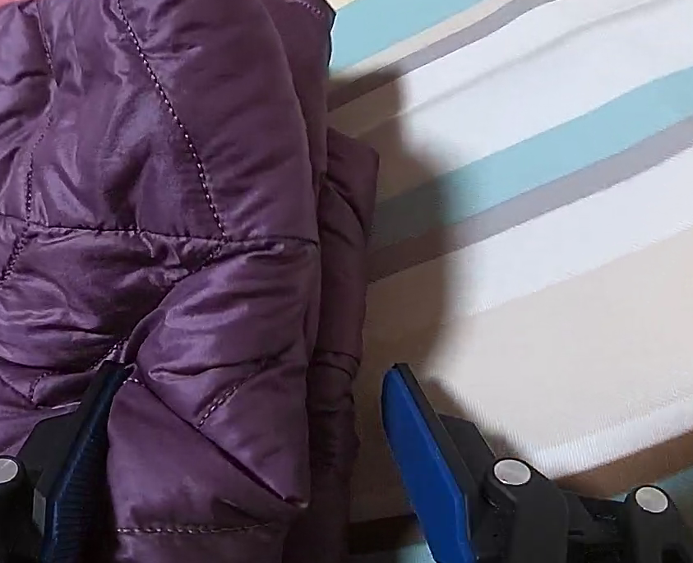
Q1. Compute the depth difference, the jacket at (109, 191) minus the spot at (464, 554).
[1] 12.9 cm
[2] 7.2 cm
[3] 2.3 cm
[4] 4.0 cm
A1. [3] 2.3 cm

Q2. delta depth the spot at (339, 365) vs the spot at (229, 355)?
[1] 1.7 cm
[2] 3.6 cm
A2. [2] 3.6 cm

Q3. Give me the depth of the spot at (39, 376).
[1] 4.3 cm
[2] 9.9 cm
[3] 6.5 cm
A3. [2] 9.9 cm

